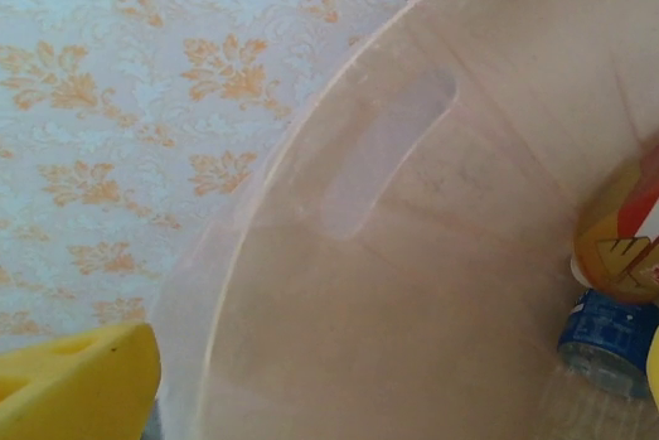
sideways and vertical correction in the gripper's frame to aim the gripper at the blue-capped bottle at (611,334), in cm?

right: 13.1 / down: 16.0

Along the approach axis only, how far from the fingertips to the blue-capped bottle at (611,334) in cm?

15.9

